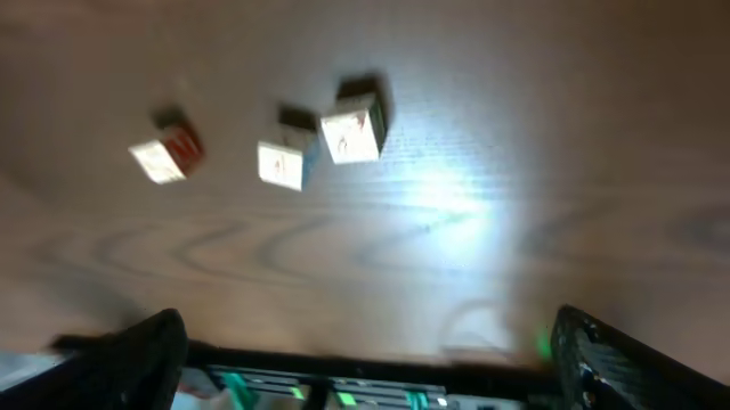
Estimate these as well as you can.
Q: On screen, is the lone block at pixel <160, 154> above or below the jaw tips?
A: The lone block at pixel <160, 154> appears above the jaw tips in the camera image.
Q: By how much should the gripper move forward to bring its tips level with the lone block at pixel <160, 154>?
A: The lone block at pixel <160, 154>: 18.0 cm.
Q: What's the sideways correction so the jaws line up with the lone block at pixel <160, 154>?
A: About 14.5 cm to the left, I think.
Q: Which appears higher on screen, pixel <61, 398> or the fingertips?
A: In the image, the fingertips appear higher than pixel <61, 398>.
